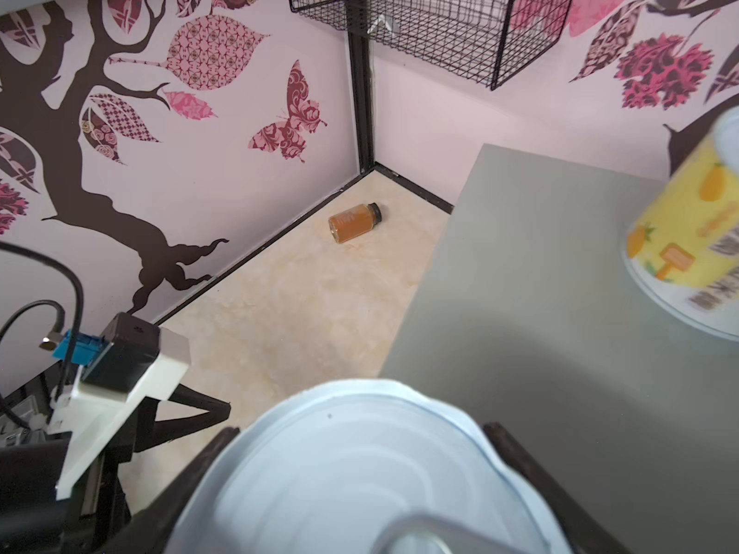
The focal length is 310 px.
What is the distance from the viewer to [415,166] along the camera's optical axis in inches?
28.76

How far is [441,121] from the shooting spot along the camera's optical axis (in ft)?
2.01

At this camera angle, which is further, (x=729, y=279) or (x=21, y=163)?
(x=21, y=163)

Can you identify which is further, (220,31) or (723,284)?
(220,31)

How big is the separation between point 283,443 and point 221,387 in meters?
0.49

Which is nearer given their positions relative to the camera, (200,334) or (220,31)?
(220,31)

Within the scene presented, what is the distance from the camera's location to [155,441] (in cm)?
26.9

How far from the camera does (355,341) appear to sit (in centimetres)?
52.9

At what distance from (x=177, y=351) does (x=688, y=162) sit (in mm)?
283

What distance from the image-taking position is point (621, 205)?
0.19 metres

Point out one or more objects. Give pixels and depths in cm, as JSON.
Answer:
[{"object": "yellow can", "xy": [722, 229], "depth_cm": 12.9}]

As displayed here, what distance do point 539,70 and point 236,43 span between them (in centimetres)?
46.5

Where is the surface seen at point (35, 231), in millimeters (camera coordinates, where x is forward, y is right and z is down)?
(422, -471, -59)

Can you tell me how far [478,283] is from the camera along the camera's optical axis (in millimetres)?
165

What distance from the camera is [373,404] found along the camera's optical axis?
86 mm

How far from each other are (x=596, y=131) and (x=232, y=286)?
652 mm

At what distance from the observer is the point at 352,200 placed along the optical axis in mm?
720

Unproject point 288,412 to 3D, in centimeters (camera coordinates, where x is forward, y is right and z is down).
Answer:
(8.5, -2.2, 3.4)
